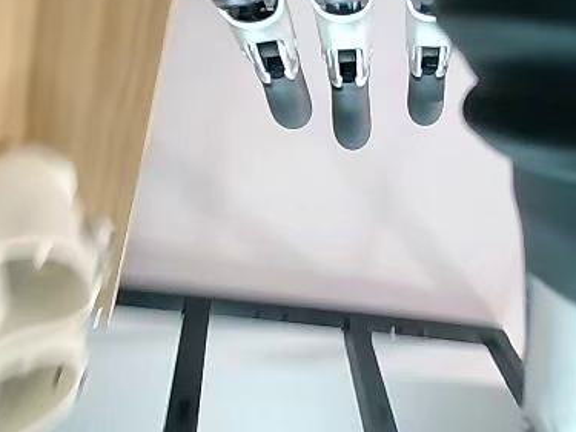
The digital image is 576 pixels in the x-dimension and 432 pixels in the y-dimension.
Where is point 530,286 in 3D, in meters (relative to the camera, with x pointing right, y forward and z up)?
(0.036, 0.063, -0.010)

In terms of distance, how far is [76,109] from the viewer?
37.0 centimetres

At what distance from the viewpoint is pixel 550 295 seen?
59 millimetres

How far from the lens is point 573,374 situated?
0.196ft

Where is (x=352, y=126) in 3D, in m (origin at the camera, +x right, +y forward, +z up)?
(0.028, 0.199, 0.039)

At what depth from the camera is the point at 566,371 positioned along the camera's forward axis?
0.061 m

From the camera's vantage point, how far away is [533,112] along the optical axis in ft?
0.160

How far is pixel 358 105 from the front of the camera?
18.5cm

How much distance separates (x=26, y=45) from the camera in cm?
33.3

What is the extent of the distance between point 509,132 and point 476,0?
0.63 inches

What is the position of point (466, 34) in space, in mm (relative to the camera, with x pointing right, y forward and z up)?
(21, 52, 22)

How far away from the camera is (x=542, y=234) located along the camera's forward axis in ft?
0.188

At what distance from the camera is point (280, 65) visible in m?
0.165
